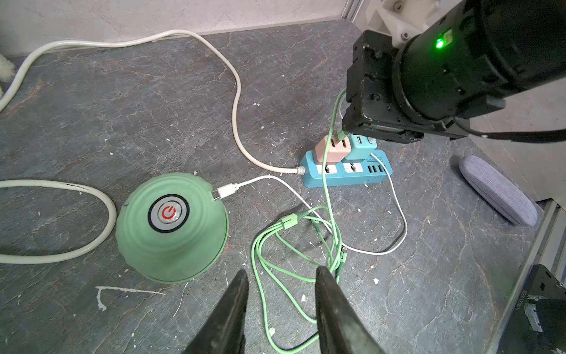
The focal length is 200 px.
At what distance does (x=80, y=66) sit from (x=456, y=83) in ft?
1.64

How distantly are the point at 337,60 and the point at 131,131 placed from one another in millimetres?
489

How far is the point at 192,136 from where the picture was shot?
1.051ft

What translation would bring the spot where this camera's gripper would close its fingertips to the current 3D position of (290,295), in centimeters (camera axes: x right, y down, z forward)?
(1.0, 9.8, 15.4)

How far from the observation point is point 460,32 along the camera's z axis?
0.10 m

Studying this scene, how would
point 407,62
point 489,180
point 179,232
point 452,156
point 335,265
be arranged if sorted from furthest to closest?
point 452,156 > point 489,180 > point 335,265 > point 179,232 > point 407,62

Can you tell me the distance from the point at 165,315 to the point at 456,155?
2.014ft

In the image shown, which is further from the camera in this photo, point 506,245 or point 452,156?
point 452,156

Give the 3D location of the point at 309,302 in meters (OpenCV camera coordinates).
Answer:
(0.035, 0.159, 0.252)

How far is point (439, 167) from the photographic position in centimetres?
42.8

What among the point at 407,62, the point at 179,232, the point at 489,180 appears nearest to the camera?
the point at 407,62

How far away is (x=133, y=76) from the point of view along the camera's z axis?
0.35 meters

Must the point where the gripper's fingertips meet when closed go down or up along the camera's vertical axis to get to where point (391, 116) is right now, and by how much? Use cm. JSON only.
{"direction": "up", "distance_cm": 8.7}

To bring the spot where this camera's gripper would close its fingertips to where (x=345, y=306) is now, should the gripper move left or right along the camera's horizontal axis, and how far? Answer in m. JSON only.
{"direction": "right", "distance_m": 0.022}

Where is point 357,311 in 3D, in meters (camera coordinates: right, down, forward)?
(0.098, 0.176, 0.261)

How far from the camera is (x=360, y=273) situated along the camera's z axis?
0.28m

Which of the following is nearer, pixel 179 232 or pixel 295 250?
pixel 179 232

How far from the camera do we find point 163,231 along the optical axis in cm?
15.1

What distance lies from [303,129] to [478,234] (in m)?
0.37

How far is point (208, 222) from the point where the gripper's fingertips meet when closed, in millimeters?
92

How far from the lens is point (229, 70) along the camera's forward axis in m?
0.41

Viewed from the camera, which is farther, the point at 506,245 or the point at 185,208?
the point at 506,245

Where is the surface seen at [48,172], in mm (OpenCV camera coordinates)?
(-295, 5, 249)

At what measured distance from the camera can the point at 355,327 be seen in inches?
2.42

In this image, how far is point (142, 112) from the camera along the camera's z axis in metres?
0.32

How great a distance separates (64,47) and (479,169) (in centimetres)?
81.2

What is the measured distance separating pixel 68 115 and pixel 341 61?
22.02 inches
